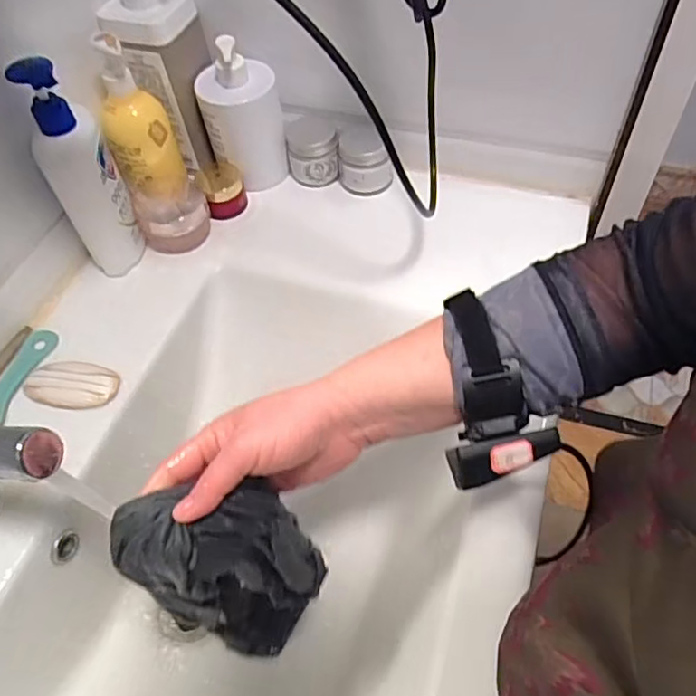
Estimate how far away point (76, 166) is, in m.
0.517
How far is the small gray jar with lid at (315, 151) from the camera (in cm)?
66.4
